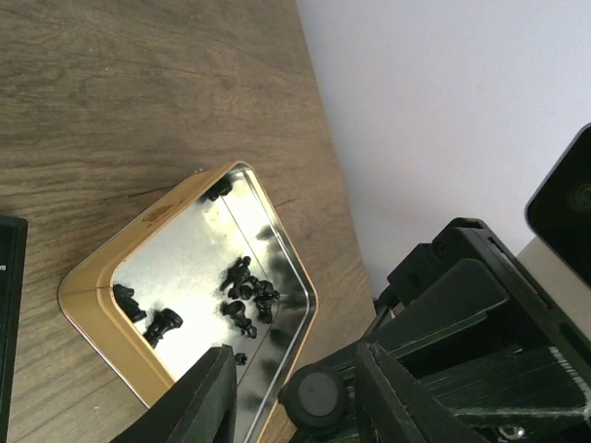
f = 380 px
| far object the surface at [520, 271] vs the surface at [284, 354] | The surface at [284, 354] |
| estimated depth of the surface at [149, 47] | 0.35 m |
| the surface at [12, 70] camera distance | 0.25 m |
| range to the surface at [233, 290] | 0.37 m |
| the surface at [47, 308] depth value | 0.24 m |
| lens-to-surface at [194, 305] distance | 0.33 m |
